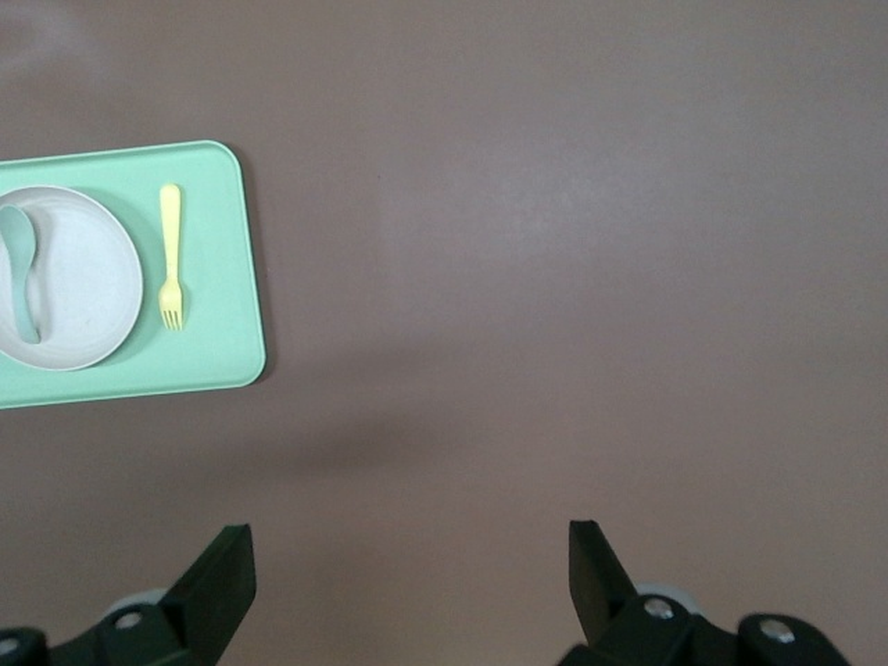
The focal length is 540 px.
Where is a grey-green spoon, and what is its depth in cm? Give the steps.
Pixel: (17, 229)
Edges: (16, 207), (22, 338)
Apparent span = √((22 − 16)² + (338 − 207)²) = 131 px
True span ≈ 14.1 cm
Depth = focal length × true span ÷ apparent span = 540 × 14.1 ÷ 131 = 58.1 cm
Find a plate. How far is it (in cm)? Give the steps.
Pixel: (85, 280)
Edges: (71, 190), (71, 369)
Apparent span = 369 − 190 = 179 px
True span ≈ 19.4 cm
Depth = focal length × true span ÷ apparent span = 540 × 19.4 ÷ 179 = 58.5 cm
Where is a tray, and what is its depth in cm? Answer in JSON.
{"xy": [217, 353], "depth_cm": 59.5}
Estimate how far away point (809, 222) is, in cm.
56.5
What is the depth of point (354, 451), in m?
0.608
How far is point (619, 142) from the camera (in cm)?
56.0
